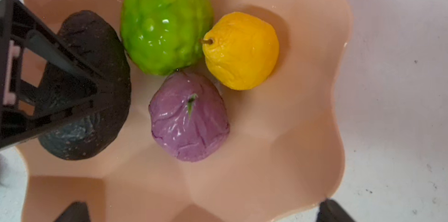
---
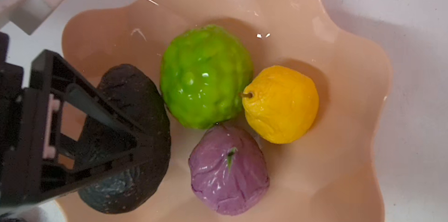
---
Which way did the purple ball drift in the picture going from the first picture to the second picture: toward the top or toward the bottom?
toward the bottom
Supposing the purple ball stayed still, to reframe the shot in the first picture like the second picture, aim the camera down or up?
up
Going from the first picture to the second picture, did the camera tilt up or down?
up
